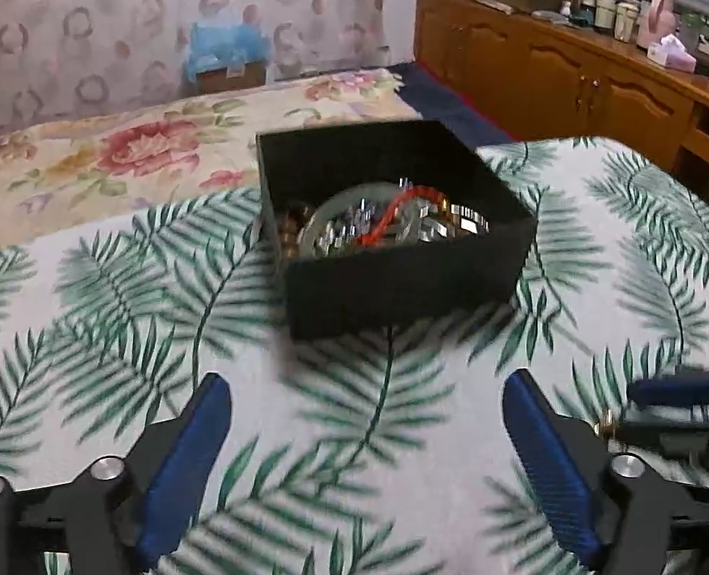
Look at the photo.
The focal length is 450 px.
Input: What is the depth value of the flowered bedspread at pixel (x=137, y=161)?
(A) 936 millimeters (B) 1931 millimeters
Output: A
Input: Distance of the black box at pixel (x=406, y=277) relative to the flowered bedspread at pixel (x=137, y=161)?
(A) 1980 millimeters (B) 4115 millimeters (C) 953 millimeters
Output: C
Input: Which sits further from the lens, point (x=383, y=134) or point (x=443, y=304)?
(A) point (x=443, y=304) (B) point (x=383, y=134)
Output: B
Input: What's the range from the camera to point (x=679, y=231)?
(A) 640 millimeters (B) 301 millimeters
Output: B
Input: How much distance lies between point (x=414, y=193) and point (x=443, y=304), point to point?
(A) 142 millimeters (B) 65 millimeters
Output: B
